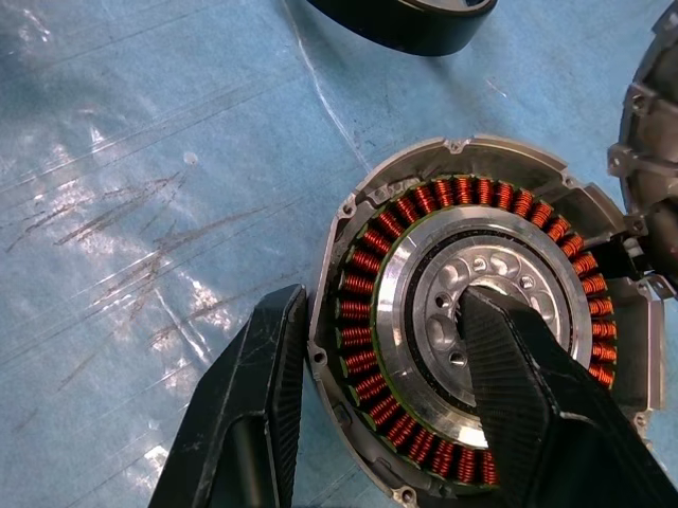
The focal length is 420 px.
Pixel (275, 112) or pixel (277, 417): which one is nearer the camera?

Pixel (277, 417)

Pixel (482, 150) or pixel (504, 82): which one is nearer the camera?

Pixel (482, 150)

The motor housing at pixel (432, 331) or pixel (572, 103): which one is nearer the camera?

The motor housing at pixel (432, 331)

Say the depth of pixel (216, 279).

12 cm

What's the distance from my viewpoint to pixel (195, 266)?

12 cm

